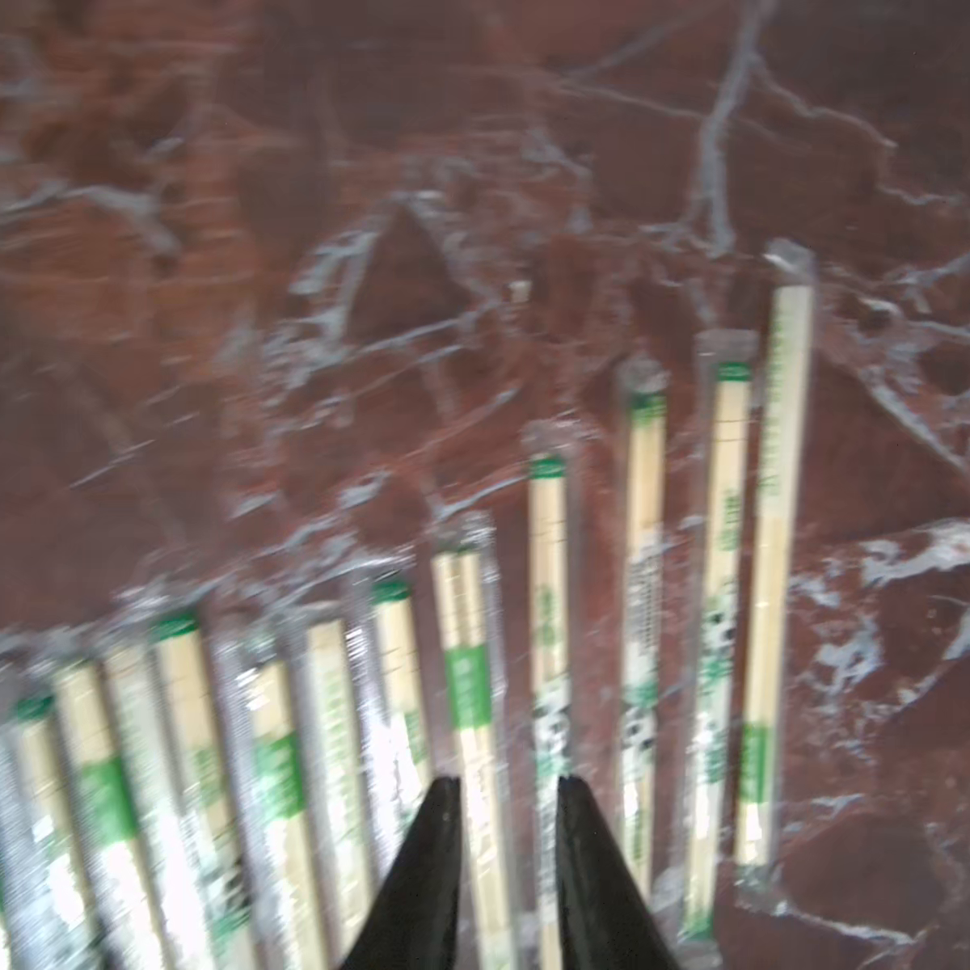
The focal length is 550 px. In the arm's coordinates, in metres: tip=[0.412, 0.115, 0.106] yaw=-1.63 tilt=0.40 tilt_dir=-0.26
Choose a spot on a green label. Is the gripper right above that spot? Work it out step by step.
Green label: pixel (466, 661)
Spot straight below the gripper: (485, 625)
Offset right in the picture ≈ -0.007 m
Offset up in the picture ≈ -0.011 m
Picture right, in the arm's axes = (cos(yaw), sin(yaw)) = (cos(-1.63), sin(-1.63)) = (-0.059, -0.998)
Picture up, in the arm's axes = (-sin(yaw), cos(yaw)) = (0.998, -0.059)
Move = offset right × picture right + offset up × picture up = -0.007 × (-0.059, -0.998) + (-0.011) × (0.998, -0.059) = (-0.011, 0.008) m
New position = tip + move = (0.412, 0.115) + (-0.011, 0.008) = (0.401, 0.123) m
Length of the move = √((-0.011)² + 0.008²) = 0.014 m
Lined up (within 0.02 m)? 0.014 < 0.02, so yes
